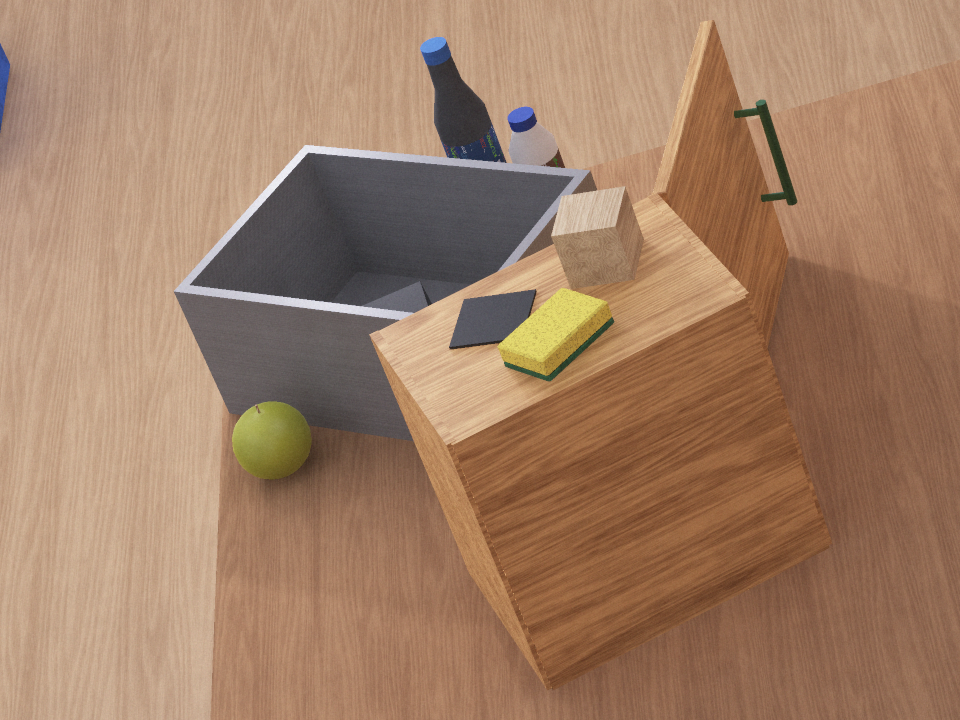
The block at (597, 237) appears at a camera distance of 10 feet.
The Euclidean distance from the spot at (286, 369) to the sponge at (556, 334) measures 2 feet.
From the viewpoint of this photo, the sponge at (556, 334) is 10 feet away.
